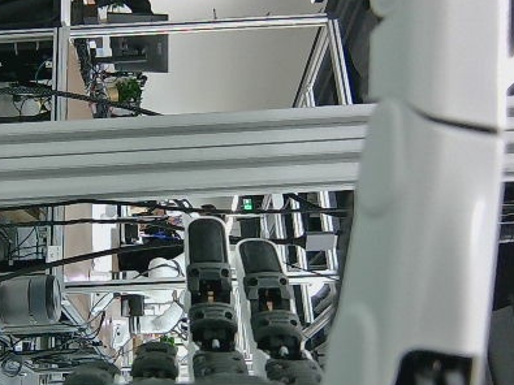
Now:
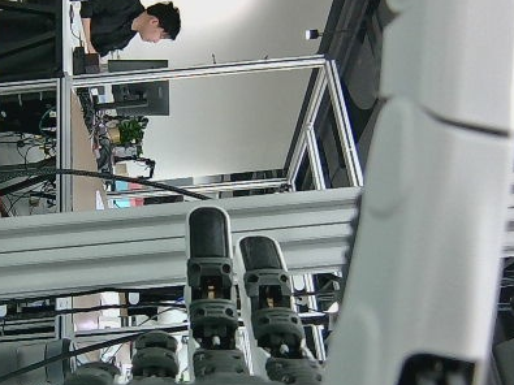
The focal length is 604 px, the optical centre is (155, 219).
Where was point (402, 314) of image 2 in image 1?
on the gripper
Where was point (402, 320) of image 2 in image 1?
on the gripper
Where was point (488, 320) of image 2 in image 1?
on the gripper
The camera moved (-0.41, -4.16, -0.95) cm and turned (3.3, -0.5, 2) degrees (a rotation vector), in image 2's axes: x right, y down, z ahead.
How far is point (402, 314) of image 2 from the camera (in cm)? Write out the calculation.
Match in image 1: it moves with the camera, so can't triangulate
Estimated depth ≈ 6.6 cm
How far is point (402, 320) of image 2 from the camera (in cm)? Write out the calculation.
Match in image 1: it moves with the camera, so can't triangulate
Estimated depth ≈ 6.6 cm
